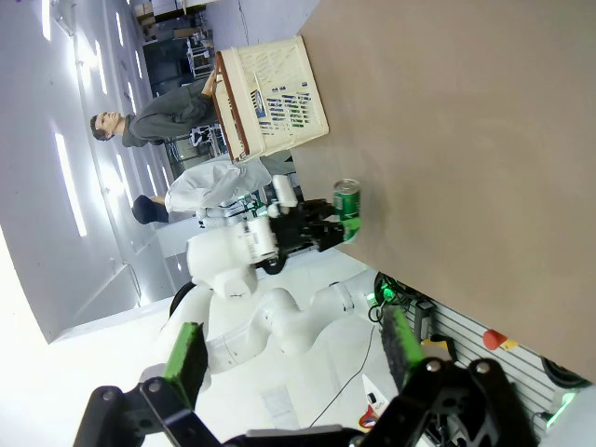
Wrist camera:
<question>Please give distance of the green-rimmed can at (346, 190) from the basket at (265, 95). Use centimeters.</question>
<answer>about 28.8 centimeters</answer>
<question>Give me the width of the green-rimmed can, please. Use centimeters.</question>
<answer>about 4.7 centimeters</answer>
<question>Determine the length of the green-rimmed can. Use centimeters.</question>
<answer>about 12.6 centimeters</answer>
